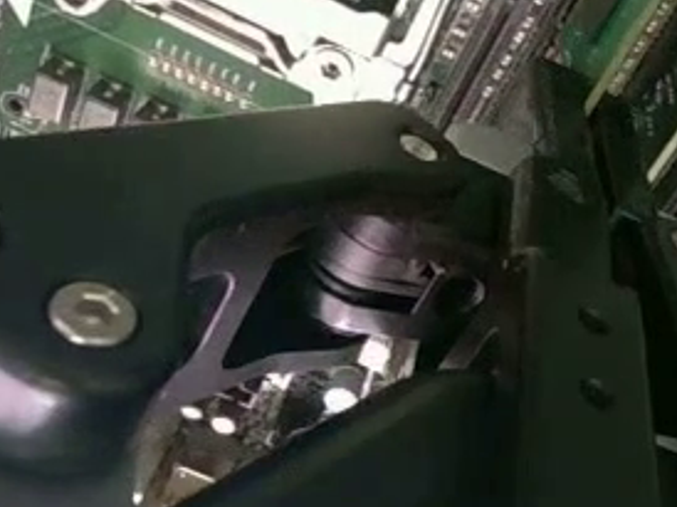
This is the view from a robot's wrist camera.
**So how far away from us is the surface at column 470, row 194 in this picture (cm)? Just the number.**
12.6

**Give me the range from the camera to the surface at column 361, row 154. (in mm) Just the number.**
113

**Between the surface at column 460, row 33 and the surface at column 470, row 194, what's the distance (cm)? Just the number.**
6.4

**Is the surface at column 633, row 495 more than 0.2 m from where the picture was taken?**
No.

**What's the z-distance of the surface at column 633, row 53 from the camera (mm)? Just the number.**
174

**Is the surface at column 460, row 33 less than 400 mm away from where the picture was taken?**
Yes.

